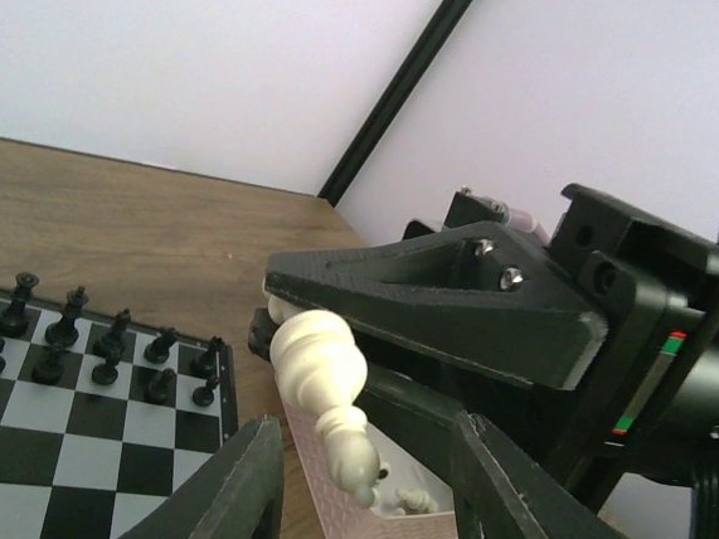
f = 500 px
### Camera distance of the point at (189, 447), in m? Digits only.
0.319

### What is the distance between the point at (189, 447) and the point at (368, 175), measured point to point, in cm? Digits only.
64.8

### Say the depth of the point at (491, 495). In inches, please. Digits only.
2.6

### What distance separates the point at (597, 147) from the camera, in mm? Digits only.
659

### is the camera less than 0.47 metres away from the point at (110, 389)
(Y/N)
Y

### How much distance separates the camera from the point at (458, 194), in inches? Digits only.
8.4

